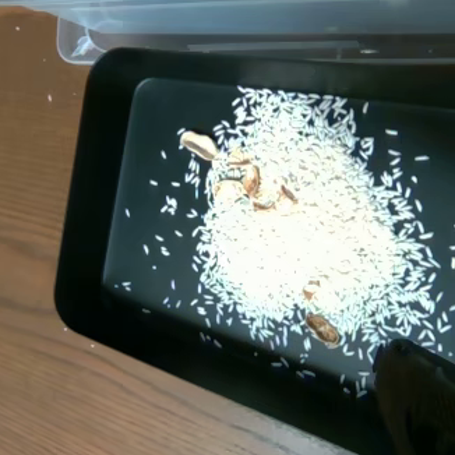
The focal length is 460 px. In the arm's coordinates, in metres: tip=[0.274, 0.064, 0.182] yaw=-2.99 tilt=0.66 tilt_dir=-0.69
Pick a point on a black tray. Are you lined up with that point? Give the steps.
Black tray: pixel (98, 233)
Spot straight below the gripper: (316, 270)
Offset right in the image ≈ -0.150 m
Offset up in the image ≈ 0.017 m
Image right, in the arm's axes = (cos(yaw), sin(yaw)) = (cos(-2.99), sin(-2.99)) = (-0.989, -0.151)
Image up, in the arm's axes = (-sin(yaw), cos(yaw)) = (0.151, -0.989)
Move = offset right * image right + offset up * image up = -0.150 * (-0.989, -0.151) + 0.017 * (0.151, -0.989) = (0.151, 0.006) m
New position = tip + move = (0.274, 0.064) + (0.151, 0.006) = (0.425, 0.070) m
Distance to move = sqrt(0.151^2 + 0.006^2) = 0.151 m
Lined up (within 0.02 m)? 0.151 >= 0.02, so no
